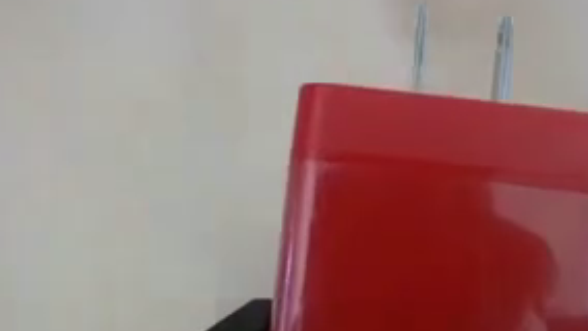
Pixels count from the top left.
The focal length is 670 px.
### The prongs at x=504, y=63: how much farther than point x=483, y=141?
The gap is 2.5 in.

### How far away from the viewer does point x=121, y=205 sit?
Depth: 6.5 in.

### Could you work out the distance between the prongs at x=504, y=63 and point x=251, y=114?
roughly 2.3 in

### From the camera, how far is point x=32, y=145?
The depth is 6.8 in.

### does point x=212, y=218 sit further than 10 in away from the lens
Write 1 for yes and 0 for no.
0

